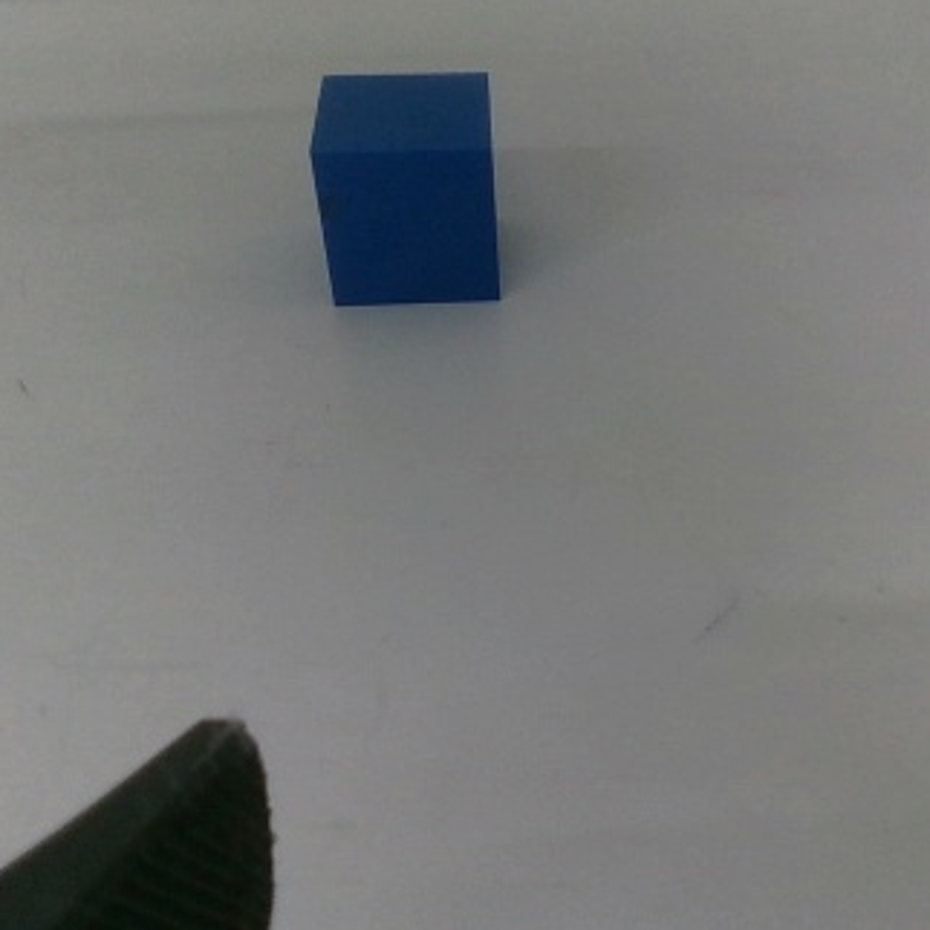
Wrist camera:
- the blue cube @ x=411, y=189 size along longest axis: 7.0 cm
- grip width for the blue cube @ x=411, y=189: 5.0 cm
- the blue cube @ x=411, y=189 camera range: 37.1 cm
